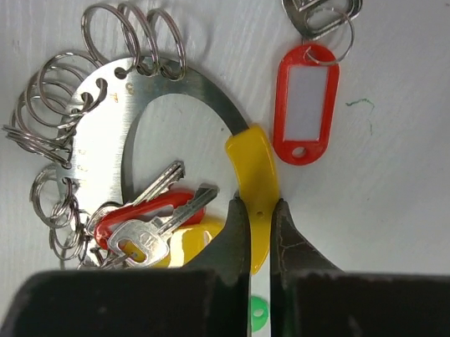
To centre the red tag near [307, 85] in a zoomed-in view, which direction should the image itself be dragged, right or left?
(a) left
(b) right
a
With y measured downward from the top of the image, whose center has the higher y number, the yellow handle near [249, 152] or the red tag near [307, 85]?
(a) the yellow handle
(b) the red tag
a
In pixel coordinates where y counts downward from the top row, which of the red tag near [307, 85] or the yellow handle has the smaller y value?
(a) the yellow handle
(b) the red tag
b
